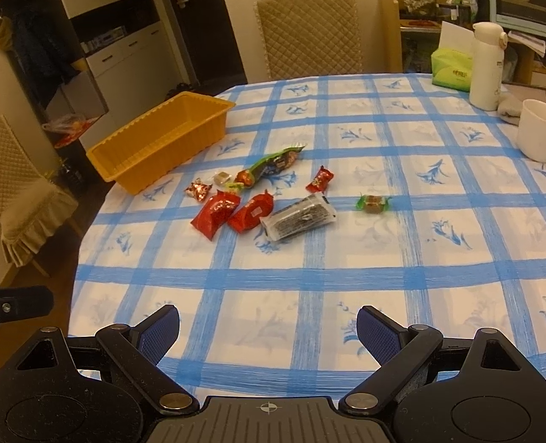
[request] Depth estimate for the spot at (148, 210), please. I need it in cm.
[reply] 49.3 cm
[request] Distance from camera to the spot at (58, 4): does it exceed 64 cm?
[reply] yes
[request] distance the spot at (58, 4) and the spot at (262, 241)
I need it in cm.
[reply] 246.9 cm
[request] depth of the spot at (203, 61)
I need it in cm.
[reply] 312.8 cm
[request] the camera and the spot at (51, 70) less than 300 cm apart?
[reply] yes
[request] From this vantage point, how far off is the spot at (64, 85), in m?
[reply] 1.925 m
